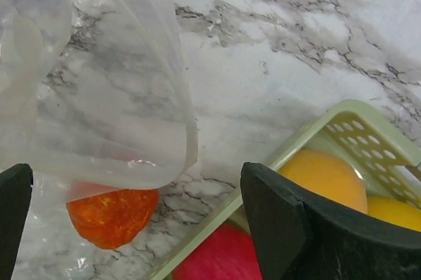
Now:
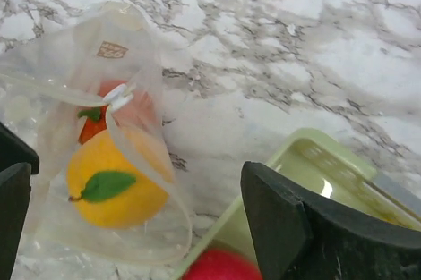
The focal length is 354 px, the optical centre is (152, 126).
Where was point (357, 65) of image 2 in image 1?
[403, 25]
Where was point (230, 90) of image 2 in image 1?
[256, 40]
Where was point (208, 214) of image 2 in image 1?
[217, 179]
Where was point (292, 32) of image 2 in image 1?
out of view
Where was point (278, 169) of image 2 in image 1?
[301, 135]
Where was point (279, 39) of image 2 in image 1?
out of view
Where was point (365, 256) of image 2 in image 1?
on the gripper
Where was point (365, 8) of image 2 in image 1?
out of view
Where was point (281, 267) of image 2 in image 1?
on the gripper
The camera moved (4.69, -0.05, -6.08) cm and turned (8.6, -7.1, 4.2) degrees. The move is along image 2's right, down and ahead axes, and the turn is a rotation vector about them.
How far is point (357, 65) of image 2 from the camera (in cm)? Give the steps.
In image 1: (403, 25)
Lens distortion: small
Without the rotation = (403, 25) rotated by (-8.6, 7.1, -4.2) degrees = (457, 53)
Disparity in x = 457 - 357 = 100 px
Pixels from centre = 457 - 152 = 305 px
Depth = (focal length * move right - pixels from centre * move ahead) / disparity = (354 * 4.69 - 305 * (-6.08)) / 100 = (1660.26 - (-1854.4)) / 100 = 3514.66 / 100 = 35.1 cm
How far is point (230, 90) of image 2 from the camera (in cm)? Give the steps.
In image 1: (256, 40)
Lens distortion: small
Without the rotation = (256, 40) rotated by (-8.6, 7.1, -4.2) degrees = (297, 83)
Disparity in x = 297 - 230 = 67 px
Pixels from centre = 297 - 152 = 145 px
Depth = (focal length * move right - pixels from centre * move ahead) / disparity = (354 * 4.69 - 145 * (-6.08)) / 67 = (1660.26 - (-881.6)) / 67 = 2541.86 / 67 = 37.9 cm
